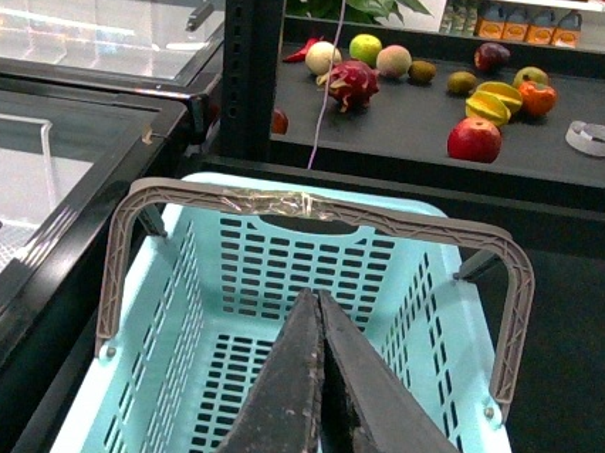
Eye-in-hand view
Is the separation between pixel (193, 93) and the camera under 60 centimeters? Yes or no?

no

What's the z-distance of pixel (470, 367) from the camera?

44.1 centimeters

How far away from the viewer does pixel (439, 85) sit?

144.5 centimeters

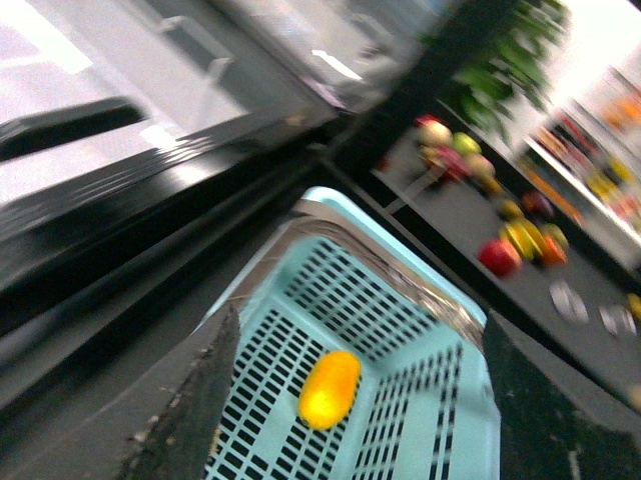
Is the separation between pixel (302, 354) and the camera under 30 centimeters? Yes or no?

no

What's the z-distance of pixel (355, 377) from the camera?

52.9 centimeters

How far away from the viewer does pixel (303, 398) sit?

50.1 centimeters

